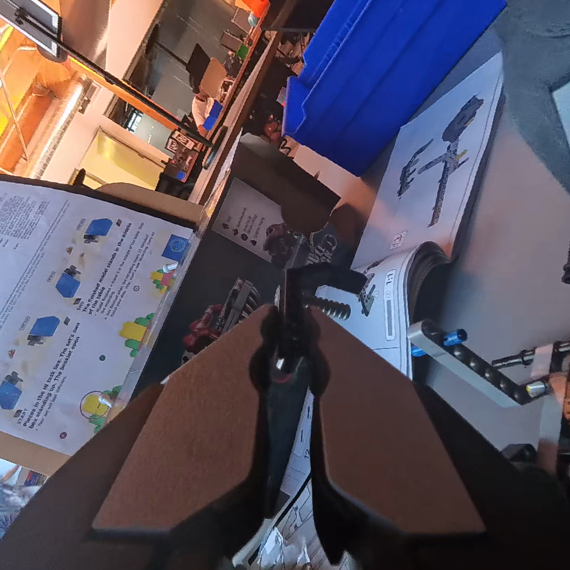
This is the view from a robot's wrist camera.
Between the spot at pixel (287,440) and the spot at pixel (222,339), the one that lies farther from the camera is the spot at pixel (287,440).
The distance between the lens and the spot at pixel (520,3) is 14.5 cm.
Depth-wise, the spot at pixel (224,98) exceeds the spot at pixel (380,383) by 471.6 cm.
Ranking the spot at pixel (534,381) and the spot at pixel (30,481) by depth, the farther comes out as the spot at pixel (30,481).
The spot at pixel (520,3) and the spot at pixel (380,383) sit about 13.6 cm from each other.
